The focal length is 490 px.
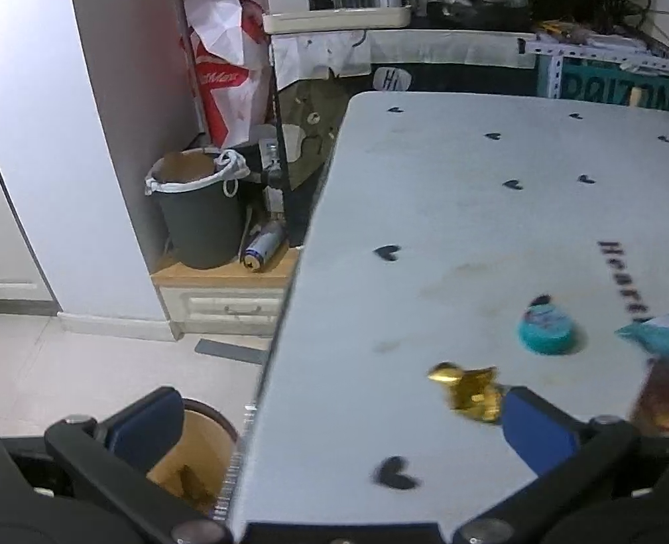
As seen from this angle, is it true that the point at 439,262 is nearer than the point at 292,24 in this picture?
Yes

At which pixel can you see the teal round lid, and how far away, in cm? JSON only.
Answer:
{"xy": [547, 330], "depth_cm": 39.5}

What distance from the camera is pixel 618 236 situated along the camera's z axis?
51.5cm

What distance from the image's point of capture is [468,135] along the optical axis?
74.8cm

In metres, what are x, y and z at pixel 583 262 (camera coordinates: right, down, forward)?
(0.268, -0.010, 0.487)

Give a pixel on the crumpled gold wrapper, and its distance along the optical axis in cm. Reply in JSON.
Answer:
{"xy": [469, 391], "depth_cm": 35.4}

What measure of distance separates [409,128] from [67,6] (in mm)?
808

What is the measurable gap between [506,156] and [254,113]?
0.750 m

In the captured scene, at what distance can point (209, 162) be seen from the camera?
1310 millimetres

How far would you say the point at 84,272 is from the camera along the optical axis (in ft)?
4.524

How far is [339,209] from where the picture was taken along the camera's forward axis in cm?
59.5

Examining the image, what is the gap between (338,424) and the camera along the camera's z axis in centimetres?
36.2

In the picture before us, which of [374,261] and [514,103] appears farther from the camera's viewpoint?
[514,103]

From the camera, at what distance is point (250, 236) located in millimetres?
1371

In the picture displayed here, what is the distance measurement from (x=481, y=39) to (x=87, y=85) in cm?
89.2

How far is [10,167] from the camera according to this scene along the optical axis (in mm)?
1164

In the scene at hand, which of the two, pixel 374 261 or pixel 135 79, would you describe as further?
pixel 135 79

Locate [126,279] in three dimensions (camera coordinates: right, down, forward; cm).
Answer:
(-61.1, 2.3, 136.5)

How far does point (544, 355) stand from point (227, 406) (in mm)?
1044
